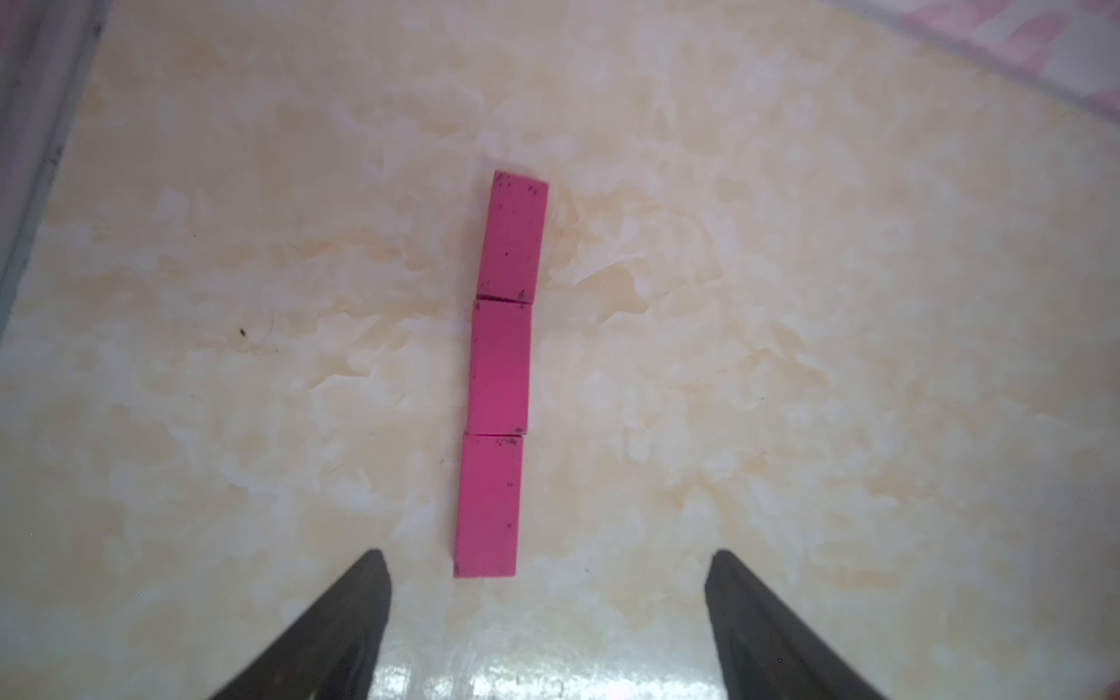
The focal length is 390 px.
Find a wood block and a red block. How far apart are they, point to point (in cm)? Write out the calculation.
Wood block: pixel (503, 319), depth: about 18.9 cm
Red block: pixel (519, 195), depth: about 19.6 cm
Gap in the image plane: about 5.9 cm
Depth gap = 19.6 - 18.9 = 0.7 cm
Distance = sqrt(gap in the image plane^2 + depth gap^2) = sqrt(5.9^2 + 0.7^2) = 5.9 cm
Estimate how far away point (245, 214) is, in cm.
18.3
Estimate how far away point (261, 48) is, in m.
0.192
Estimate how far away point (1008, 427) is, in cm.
26.2
